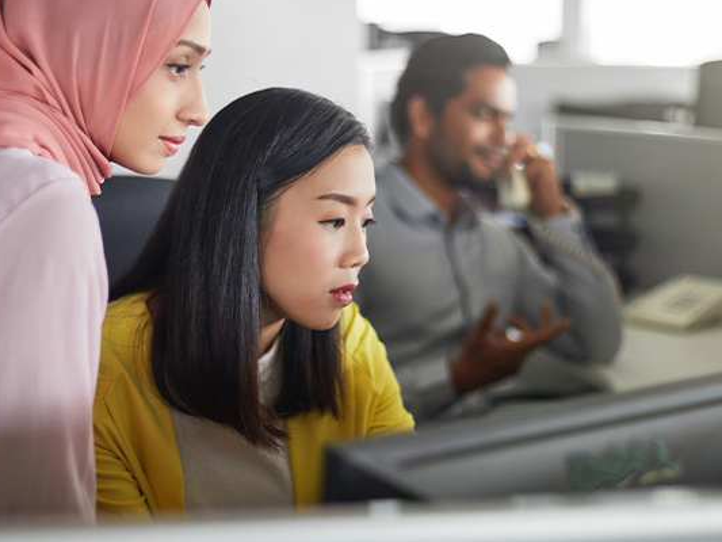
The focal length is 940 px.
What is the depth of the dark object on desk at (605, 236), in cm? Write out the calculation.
Edge pixels: (576, 172), (636, 288)
Real size: about 27.4 cm
Size in pixels = sqrt((636 - 576)^2 + (288 - 172)^2) = 131 px
Depth = focal length * real size / size in pixels = 940 * 27.4 / 131 = 196.6 cm
